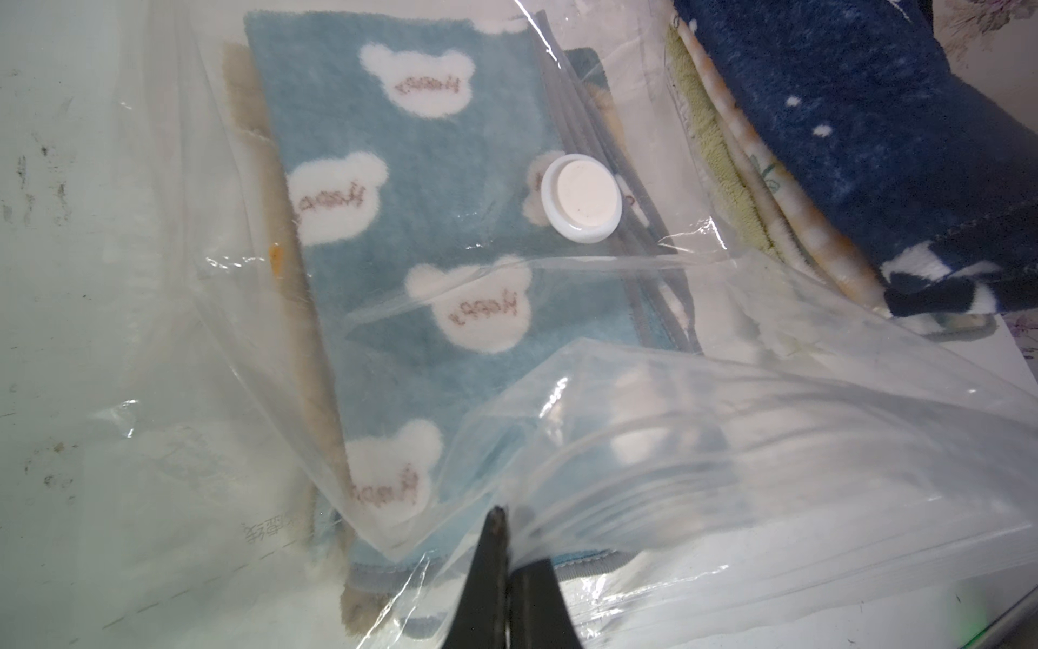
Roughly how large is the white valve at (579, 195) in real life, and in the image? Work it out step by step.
Real span ~ 4.8 cm
Edges: (560, 157), (602, 240)
Span in the image = sqrt((602 - 560)**2 + (240 - 157)**2) = 93 px
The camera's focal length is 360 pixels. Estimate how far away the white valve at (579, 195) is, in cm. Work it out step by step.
Depth = focal length * real span / span in the image = 360 * 4.8 / 93 = 18.6 cm
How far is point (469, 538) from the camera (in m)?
0.181
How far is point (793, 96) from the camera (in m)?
0.276
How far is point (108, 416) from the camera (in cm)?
19.3
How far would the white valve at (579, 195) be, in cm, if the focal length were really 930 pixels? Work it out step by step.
Depth = focal length * real span / span in the image = 930 * 4.8 / 93 = 48.0 cm
